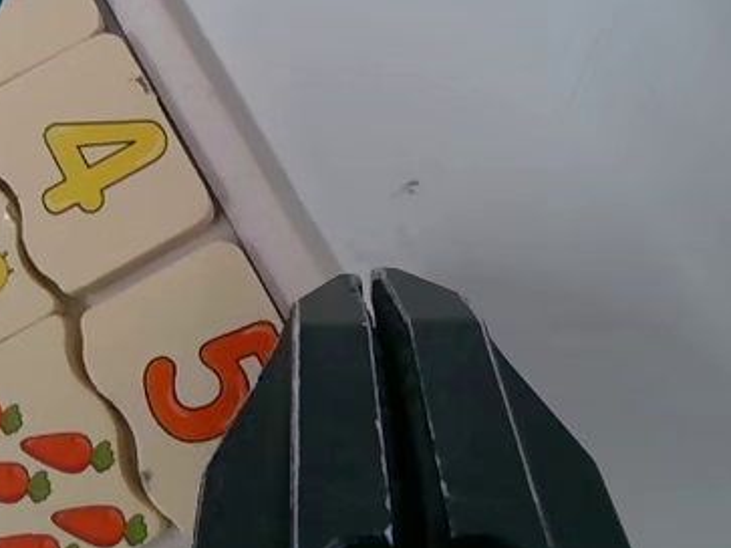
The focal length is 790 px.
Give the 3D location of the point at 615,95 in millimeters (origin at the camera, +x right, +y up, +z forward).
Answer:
(38, 27, 125)

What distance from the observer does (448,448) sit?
6.6 cm

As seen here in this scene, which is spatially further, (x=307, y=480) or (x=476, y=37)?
(x=476, y=37)

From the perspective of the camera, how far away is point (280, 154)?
122 mm

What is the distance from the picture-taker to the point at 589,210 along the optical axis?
0.122 m

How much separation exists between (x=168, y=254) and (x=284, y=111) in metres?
0.029

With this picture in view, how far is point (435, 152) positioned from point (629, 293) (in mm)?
35

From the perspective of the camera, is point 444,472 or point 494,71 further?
point 494,71

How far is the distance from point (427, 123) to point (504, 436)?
66 millimetres

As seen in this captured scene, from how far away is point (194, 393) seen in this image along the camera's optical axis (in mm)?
116

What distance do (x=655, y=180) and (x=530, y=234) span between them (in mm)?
21

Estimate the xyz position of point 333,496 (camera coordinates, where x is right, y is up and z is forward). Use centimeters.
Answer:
(-0.3, -1.7, 6.2)

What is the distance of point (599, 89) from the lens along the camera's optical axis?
0.125m

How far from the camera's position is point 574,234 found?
0.121m

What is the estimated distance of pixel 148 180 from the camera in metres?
0.120

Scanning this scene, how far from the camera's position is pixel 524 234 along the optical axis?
121 mm

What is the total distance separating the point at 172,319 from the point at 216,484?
55 millimetres

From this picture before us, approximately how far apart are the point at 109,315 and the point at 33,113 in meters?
0.035

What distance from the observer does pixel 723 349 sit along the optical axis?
120mm

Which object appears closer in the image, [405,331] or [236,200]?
[405,331]

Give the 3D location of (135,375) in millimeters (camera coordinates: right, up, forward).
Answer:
(-34, -15, 116)
